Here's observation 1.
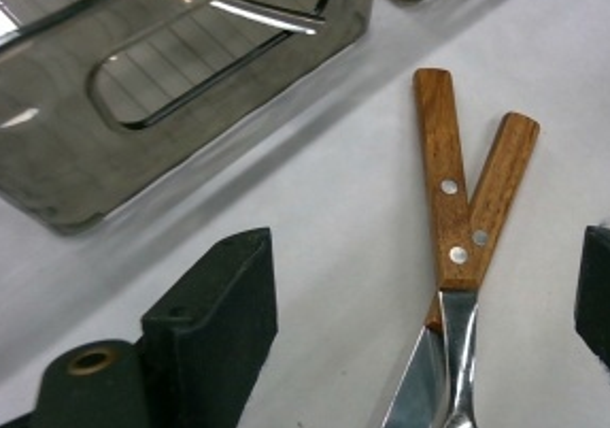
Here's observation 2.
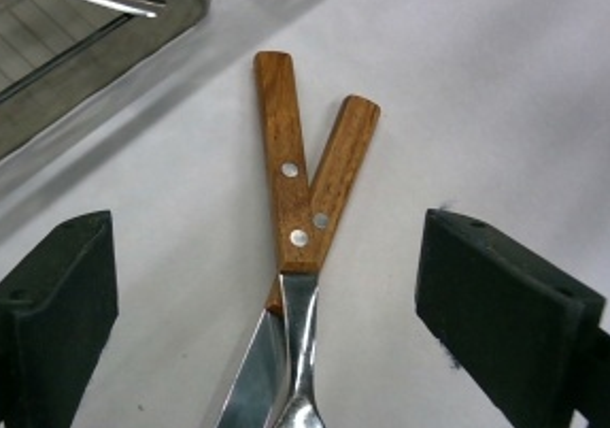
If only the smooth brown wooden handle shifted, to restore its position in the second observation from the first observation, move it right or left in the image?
Left
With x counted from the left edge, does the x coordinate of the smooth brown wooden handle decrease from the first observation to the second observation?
Yes
